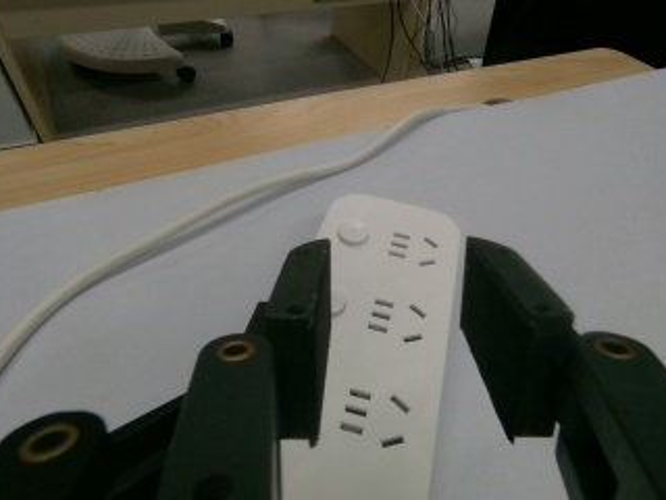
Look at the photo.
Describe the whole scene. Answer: Two dark gripper jaws are open over a white power strip lying on a pale tabletop with a wooden edge. A white cable runs across the table behind it. In the background are a grey floor, the base of something on casters and some dark cables.
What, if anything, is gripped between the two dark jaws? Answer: Nothing is clearly gripped; the jaws are open
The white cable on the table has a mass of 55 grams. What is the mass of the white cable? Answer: 55 grams
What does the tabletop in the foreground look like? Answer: It is a pale, whitish-grey surface with a light wood edge.
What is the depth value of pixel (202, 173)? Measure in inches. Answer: 11.3
